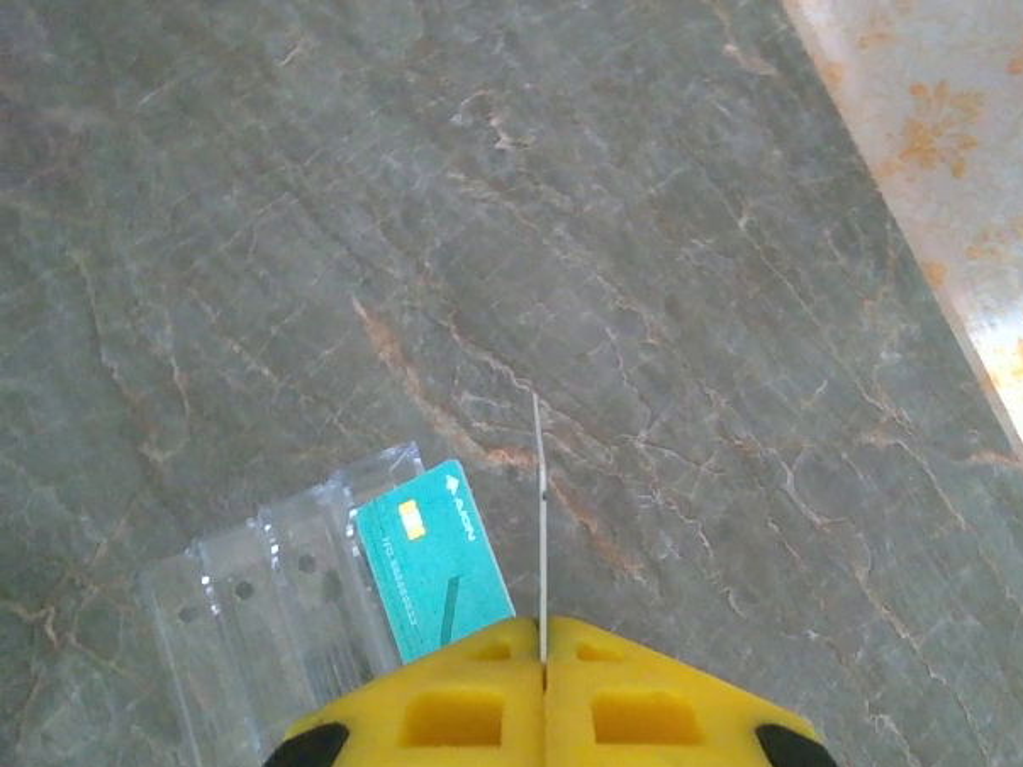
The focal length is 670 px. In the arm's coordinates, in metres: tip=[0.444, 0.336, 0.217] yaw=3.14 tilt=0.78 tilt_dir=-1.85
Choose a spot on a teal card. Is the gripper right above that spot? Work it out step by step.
Teal card: at (435, 569)
Spot straight below the gripper: (460, 626)
Gap right in the picture ~ -0.007 m
Gap up in the picture ~ 0.016 m
Picture right, in the arm's axes = (cos(yaw), sin(yaw)) = (cos(3.14), sin(3.14)) = (-1.000, 0.002)
Picture up, in the arm's axes = (-sin(yaw), cos(yaw)) = (-0.002, -1.000)
Move = gap right * picture right + gap up * picture up = -0.007 * (-1.000, 0.002) + 0.016 * (-0.002, -1.000) = (0.007, -0.016) m
Target = tip + move = (0.444, 0.336) + (0.007, -0.016) = (0.451, 0.320) m
Distance to move = sqrt(0.007**2 + (-0.016)**2) = 0.017 m
Lined up (within 0.02 m)? 0.017 < 0.02, so yes
